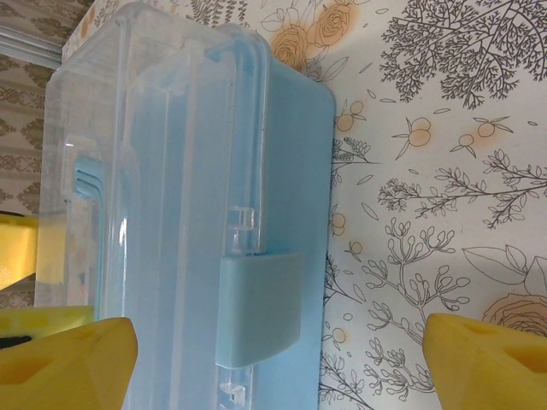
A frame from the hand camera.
the surface at (172, 48) z distance from camera - 136mm.
distance from camera to the surface at (314, 225) - 193mm.
nearest pick (the surface at (253, 20), the surface at (332, 113)) - The surface at (332, 113).
camera-nearest of the surface at (310, 172) and the surface at (185, 373) - The surface at (185, 373).
